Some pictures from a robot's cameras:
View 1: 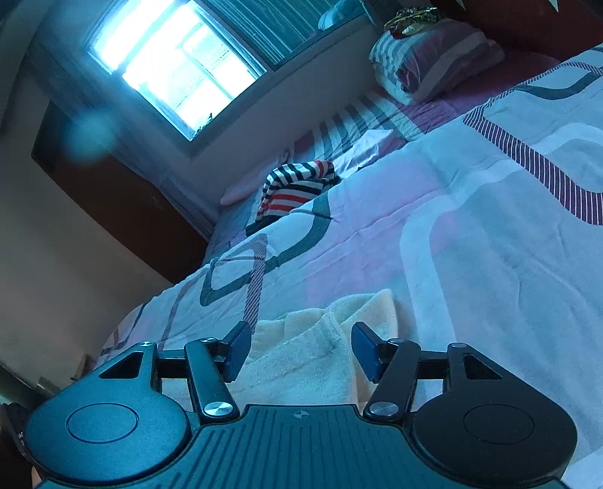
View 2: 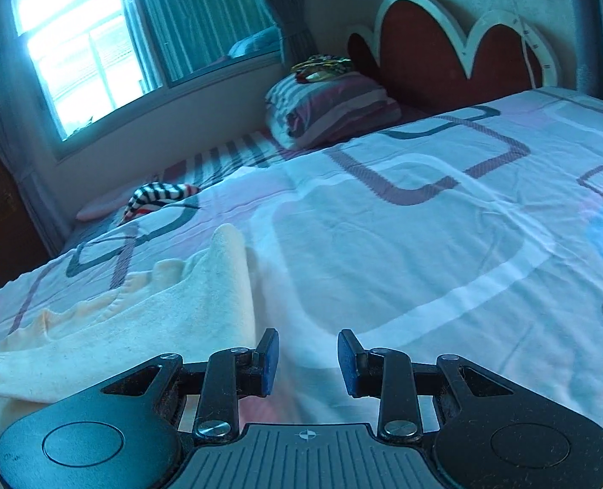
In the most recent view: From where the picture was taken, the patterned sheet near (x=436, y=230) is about 26 cm away.
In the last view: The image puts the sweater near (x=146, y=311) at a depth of 27 cm.
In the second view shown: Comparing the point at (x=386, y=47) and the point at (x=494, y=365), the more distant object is the point at (x=386, y=47).
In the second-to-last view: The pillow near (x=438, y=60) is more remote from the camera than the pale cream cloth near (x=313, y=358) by 59 cm.
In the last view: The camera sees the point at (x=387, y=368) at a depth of 8 cm.
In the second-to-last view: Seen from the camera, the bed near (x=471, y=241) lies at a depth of 18 cm.
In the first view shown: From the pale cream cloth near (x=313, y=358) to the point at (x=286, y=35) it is 270 cm.
